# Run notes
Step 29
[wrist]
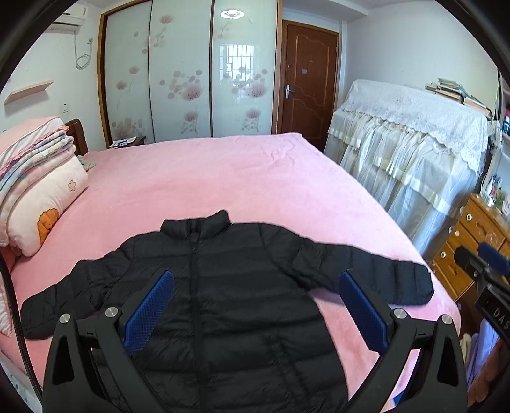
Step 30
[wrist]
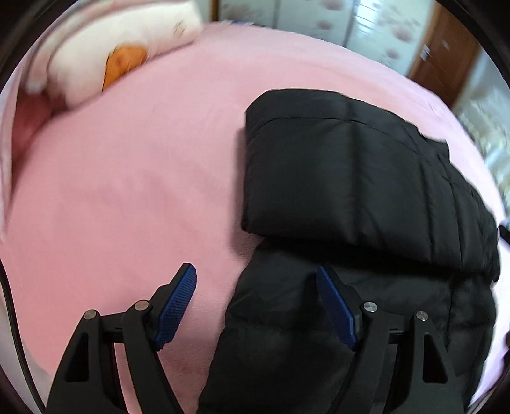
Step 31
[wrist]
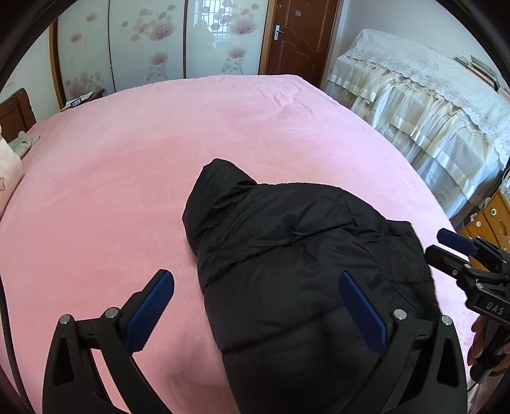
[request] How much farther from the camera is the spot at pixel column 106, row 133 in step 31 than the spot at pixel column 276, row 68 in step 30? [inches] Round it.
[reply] 4in
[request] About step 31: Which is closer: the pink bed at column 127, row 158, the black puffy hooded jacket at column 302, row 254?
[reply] the black puffy hooded jacket
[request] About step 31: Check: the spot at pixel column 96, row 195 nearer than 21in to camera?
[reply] yes
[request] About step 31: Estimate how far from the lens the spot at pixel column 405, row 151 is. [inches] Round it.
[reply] 35in
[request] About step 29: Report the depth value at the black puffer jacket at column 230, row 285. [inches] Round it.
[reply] 16in
